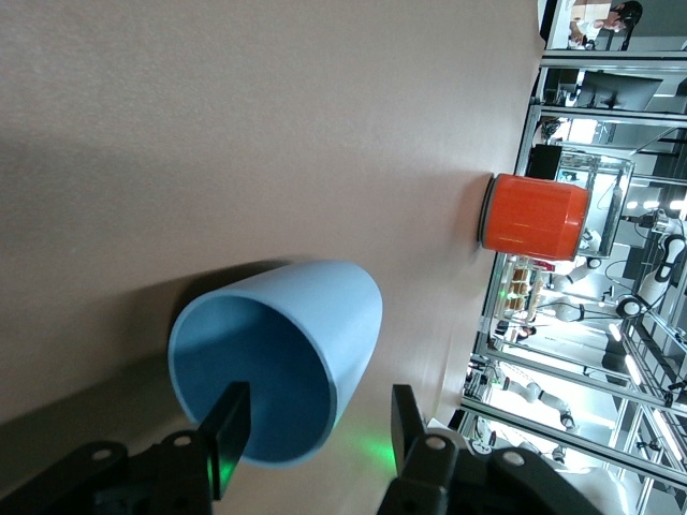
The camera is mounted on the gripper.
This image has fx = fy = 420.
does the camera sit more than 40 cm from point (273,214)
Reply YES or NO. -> NO.
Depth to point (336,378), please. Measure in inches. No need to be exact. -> Roughly 6 in.
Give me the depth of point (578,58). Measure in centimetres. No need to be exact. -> Roughly 121 cm.
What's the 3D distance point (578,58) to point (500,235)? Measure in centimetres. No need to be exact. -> Roughly 69 cm.
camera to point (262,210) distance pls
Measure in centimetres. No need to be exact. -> Roughly 22 cm.
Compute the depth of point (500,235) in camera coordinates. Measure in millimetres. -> Roughly 937 mm.
